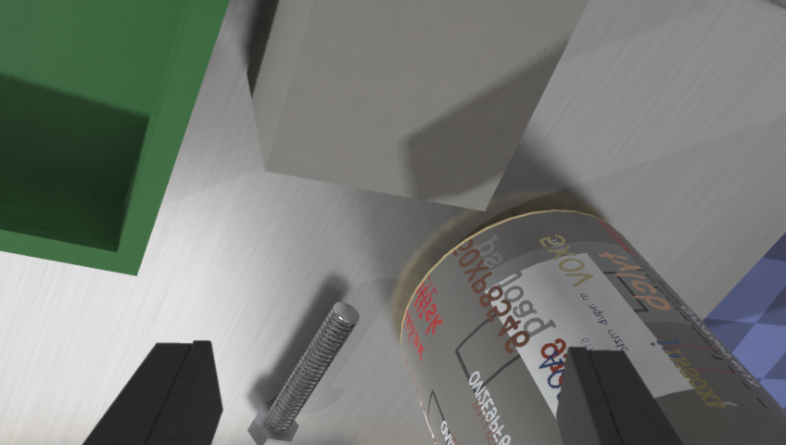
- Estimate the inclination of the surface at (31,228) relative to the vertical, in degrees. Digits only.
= 0
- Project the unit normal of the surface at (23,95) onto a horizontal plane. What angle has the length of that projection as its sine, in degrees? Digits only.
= 0
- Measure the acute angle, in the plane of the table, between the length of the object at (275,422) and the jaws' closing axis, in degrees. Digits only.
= 60
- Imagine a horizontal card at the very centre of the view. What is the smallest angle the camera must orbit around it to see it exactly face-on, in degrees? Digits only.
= 38
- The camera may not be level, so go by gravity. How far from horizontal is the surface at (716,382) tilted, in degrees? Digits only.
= 90
